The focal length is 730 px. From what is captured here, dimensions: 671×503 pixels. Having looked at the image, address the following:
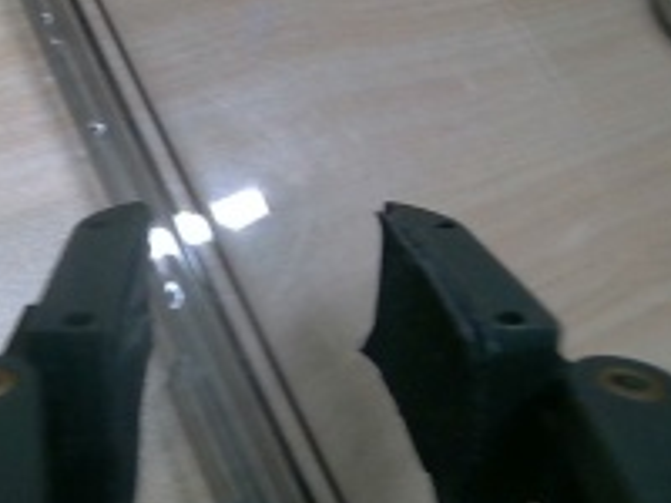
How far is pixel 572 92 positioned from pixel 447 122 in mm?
31

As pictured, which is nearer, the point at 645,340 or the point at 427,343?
the point at 427,343

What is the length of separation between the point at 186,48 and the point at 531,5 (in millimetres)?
78

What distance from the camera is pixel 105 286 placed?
7.5cm

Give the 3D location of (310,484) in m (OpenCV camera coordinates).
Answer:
(-0.004, 0.034, 0.108)

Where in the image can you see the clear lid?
(491, 18)

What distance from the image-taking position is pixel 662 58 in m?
0.171

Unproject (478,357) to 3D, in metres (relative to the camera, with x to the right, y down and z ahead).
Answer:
(0.012, 0.009, 0.070)

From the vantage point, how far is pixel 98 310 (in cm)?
7.0

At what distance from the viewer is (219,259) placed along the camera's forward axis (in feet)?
0.377

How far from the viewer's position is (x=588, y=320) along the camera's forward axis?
13.7 centimetres

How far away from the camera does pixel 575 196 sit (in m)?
0.147

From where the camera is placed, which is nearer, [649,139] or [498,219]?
[498,219]

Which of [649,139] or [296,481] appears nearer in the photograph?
[296,481]

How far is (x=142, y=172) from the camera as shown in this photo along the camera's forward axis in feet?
0.376

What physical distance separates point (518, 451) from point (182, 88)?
81 mm

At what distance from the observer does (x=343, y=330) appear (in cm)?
11.9

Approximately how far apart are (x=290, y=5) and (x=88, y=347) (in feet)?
0.302
